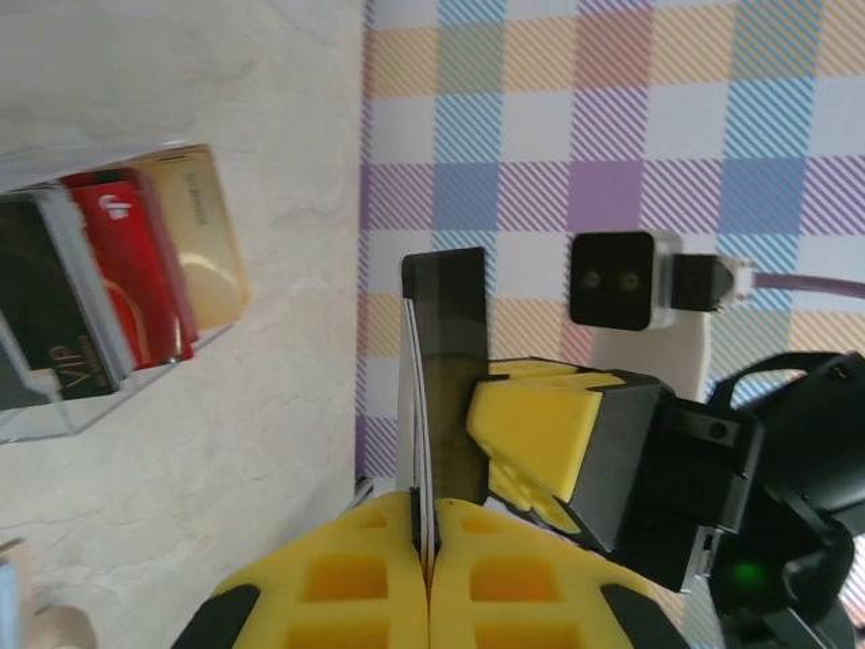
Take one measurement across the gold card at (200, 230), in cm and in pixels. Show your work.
Real span ≈ 9.0 cm
Edge pixels: (170, 151), (235, 321)
Span in the image = sqrt((235 - 170)^2 + (321 - 151)^2) = 182 px
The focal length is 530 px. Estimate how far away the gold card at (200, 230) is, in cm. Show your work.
Depth = focal length * real span / span in the image = 530 * 9.0 / 182 = 26.2 cm
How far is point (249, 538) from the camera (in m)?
0.448
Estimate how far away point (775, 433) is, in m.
0.233
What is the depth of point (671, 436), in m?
0.199
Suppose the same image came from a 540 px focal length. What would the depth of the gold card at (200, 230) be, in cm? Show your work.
Depth = focal length * real span / span in the image = 540 * 9.0 / 182 = 26.7 cm
